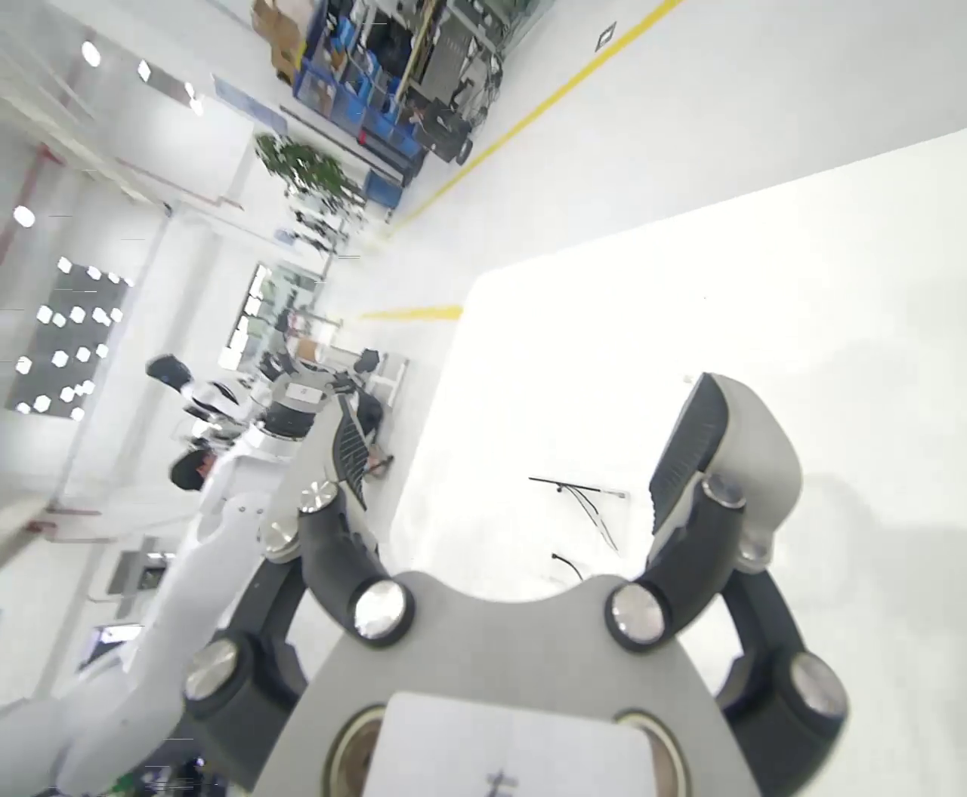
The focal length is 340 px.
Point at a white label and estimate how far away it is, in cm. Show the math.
Position in the image: (438, 746)
Endpoints: (377, 744), (649, 744)
Size in pixels = 649 - 377 = 272 px
True size ~ 3.5 cm
Depth = focal length * true size / size in pixels = 340 * 3.5 / 272 = 4.4 cm
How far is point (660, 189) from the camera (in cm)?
129.0
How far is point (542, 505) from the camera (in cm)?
38.7
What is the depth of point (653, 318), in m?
0.346
